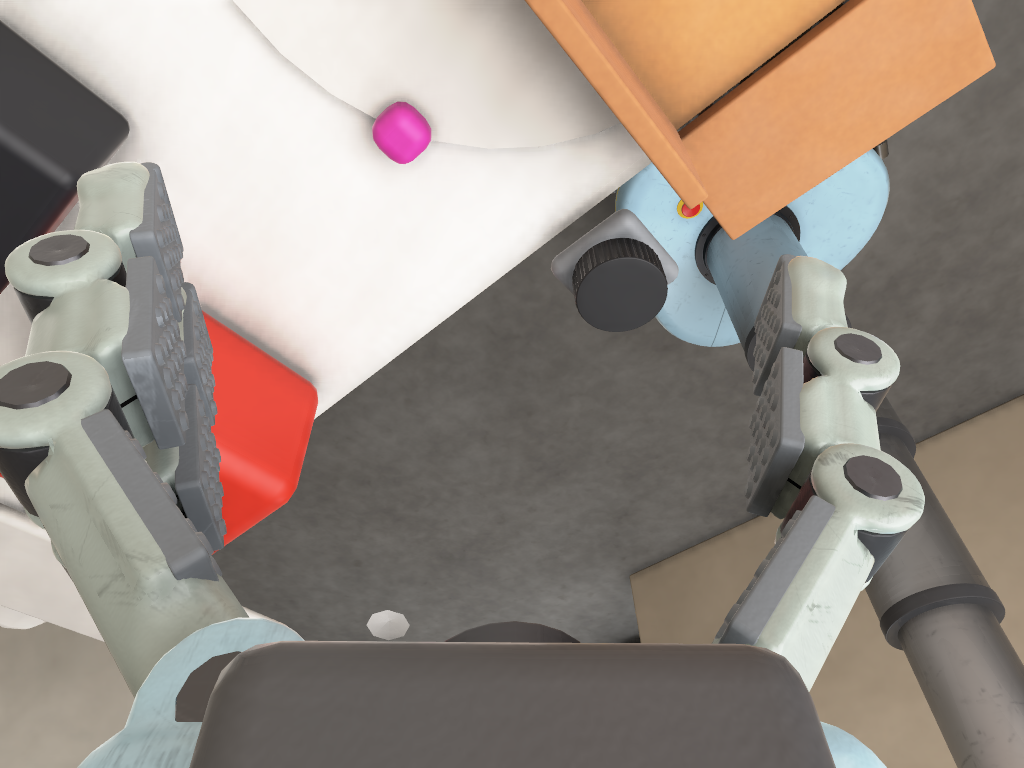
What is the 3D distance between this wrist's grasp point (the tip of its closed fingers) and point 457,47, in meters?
0.33

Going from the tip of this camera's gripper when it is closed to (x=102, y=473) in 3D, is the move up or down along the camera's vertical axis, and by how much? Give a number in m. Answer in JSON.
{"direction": "down", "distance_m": 0.032}

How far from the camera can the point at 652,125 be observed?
14.10 inches

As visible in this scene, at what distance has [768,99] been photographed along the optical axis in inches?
16.83

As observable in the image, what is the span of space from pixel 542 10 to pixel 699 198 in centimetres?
13.2

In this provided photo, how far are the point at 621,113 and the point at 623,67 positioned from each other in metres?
0.05

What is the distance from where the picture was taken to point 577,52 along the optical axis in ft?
1.09

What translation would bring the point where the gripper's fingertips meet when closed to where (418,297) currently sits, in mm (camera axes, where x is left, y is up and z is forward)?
(69, 47, 406)

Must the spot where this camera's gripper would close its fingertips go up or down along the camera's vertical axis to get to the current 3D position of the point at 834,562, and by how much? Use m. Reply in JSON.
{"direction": "down", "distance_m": 0.045}

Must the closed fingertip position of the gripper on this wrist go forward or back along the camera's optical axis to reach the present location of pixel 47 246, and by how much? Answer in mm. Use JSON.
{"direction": "back", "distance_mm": 43}

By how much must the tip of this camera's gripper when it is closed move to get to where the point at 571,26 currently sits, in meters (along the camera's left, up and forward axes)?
(-0.033, 0.146, 0.181)

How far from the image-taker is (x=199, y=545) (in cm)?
6.8

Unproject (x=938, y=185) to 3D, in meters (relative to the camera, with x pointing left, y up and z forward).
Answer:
(-0.949, 0.441, 1.541)

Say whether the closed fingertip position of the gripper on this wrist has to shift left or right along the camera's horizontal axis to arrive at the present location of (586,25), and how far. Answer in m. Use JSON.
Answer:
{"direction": "right", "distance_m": 0.043}

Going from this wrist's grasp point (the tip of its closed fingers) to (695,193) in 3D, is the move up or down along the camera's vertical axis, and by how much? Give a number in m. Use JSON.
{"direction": "up", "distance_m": 0.084}

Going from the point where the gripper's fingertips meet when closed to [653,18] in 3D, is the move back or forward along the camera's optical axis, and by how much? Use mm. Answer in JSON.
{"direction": "forward", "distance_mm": 262}

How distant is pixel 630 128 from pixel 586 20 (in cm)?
6.0

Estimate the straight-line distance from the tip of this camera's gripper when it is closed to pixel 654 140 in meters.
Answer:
0.26

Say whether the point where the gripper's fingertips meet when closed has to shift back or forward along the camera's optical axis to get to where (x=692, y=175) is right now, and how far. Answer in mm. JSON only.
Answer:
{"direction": "forward", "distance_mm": 234}

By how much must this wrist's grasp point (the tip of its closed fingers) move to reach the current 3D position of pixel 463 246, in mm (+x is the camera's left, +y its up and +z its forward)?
(31, 81, 376)
